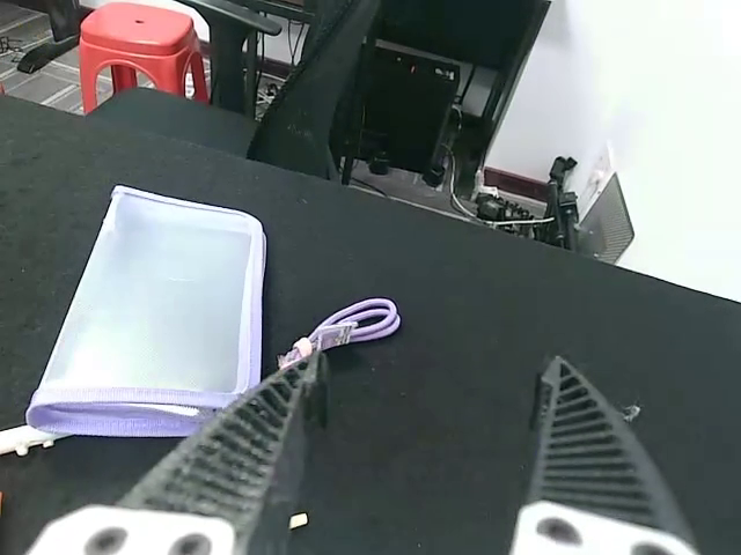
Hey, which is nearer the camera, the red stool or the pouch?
The pouch.
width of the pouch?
Around 13.7cm.
